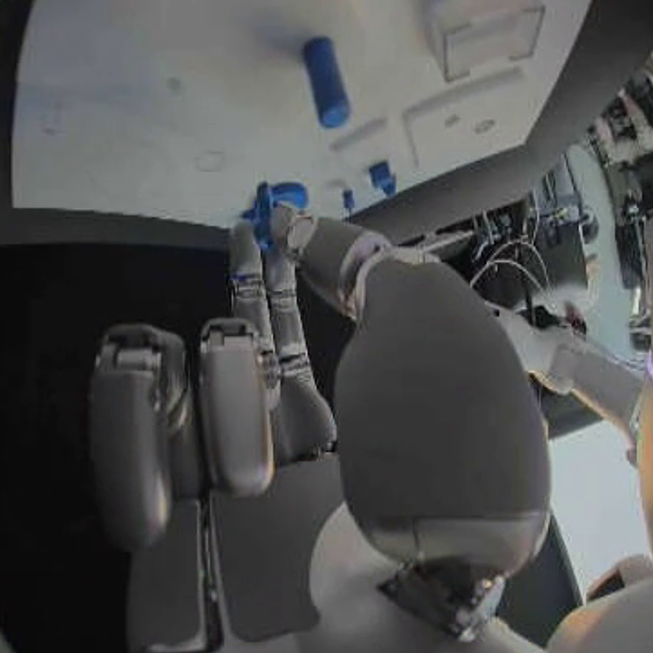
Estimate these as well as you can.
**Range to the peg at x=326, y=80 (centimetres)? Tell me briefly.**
Estimated at 9.0 cm.

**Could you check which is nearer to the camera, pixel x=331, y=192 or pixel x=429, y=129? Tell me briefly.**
Closer: pixel x=429, y=129

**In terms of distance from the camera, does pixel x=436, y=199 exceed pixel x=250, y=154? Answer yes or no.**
yes

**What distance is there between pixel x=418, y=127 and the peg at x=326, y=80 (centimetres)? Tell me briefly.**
Around 13.5 cm, point to point.

